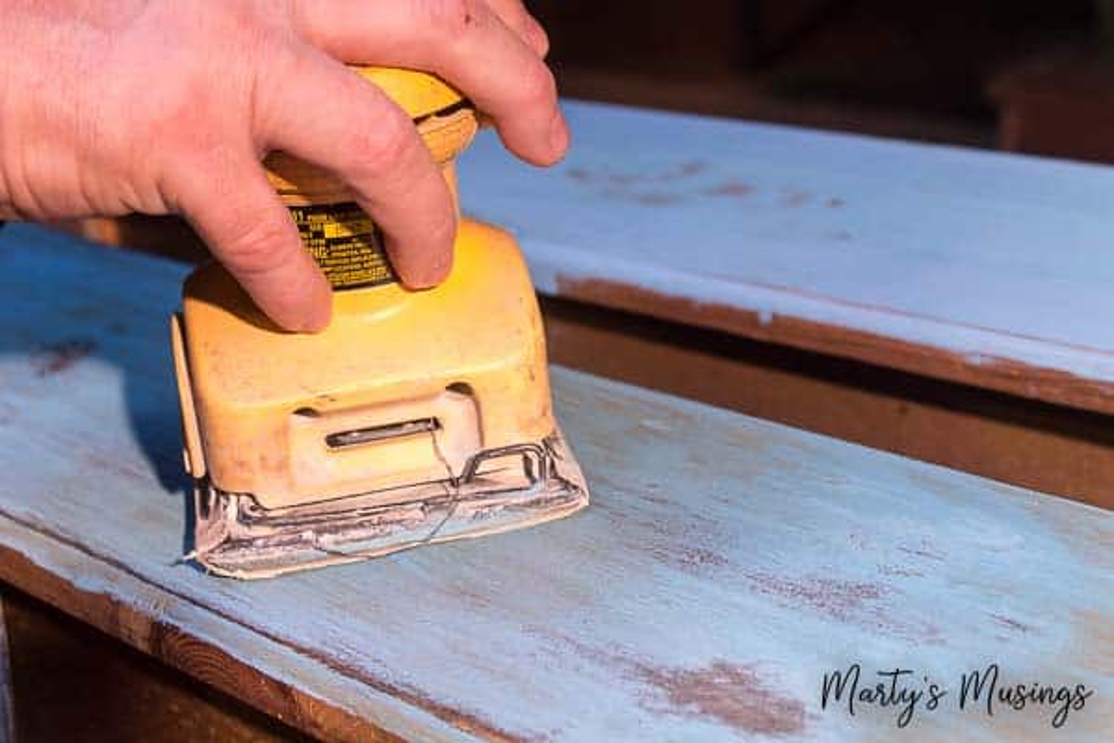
The sander label — depth? Measure in cm. Round it.
61
